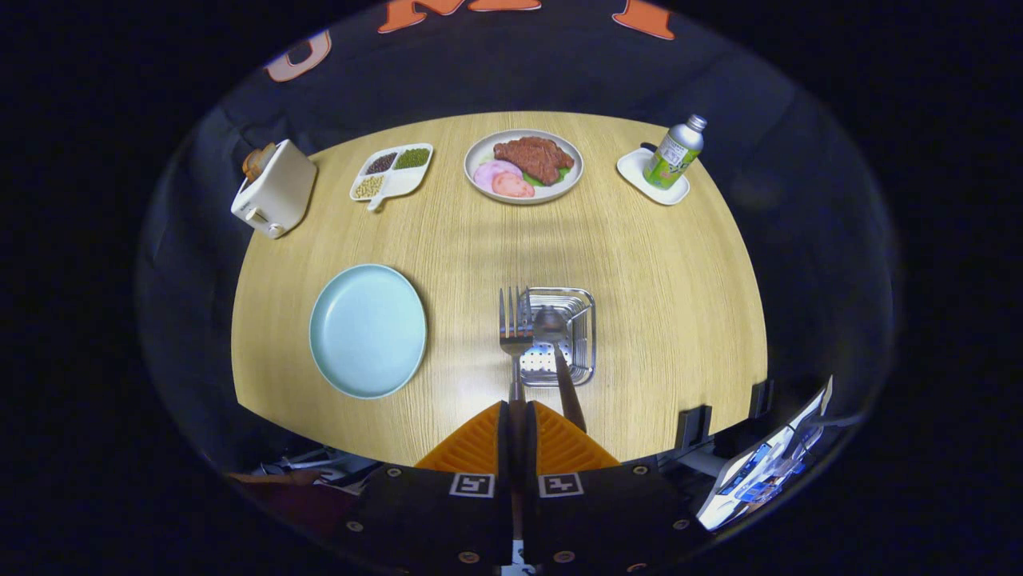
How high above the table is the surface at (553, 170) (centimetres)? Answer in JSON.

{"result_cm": 2.8}

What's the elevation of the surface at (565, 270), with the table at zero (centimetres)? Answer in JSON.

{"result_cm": 0.0}

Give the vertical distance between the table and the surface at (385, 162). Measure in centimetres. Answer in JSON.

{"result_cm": 2.0}

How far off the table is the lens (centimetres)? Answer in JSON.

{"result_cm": 33.3}

